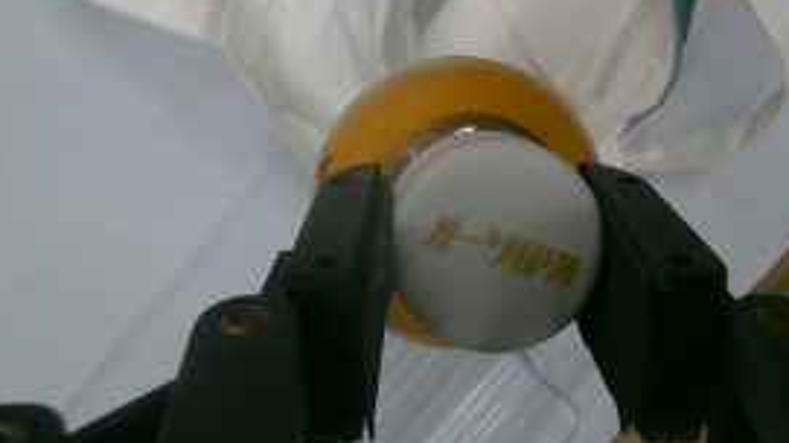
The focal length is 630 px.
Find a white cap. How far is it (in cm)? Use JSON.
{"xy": [493, 202], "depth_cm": 8.8}
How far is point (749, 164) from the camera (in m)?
0.384
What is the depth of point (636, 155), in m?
0.365
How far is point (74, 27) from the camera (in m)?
0.367
